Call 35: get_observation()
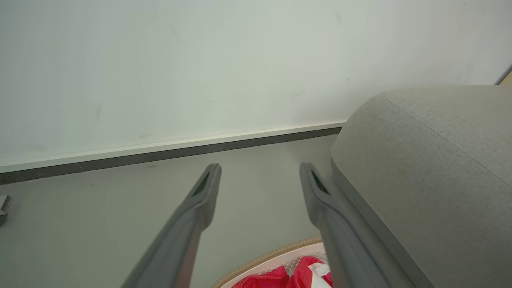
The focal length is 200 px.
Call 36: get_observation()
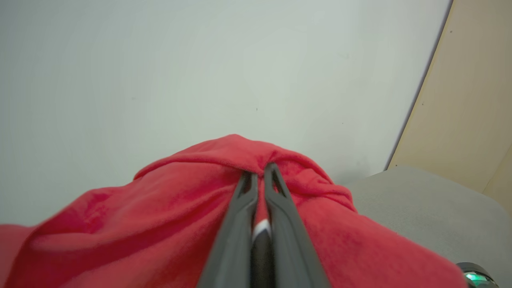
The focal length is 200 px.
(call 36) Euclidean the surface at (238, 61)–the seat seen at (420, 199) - 0.826 metres
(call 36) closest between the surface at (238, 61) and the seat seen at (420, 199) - the surface at (238, 61)
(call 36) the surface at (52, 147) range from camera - 0.395 metres
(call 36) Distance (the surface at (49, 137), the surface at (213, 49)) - 0.424 metres
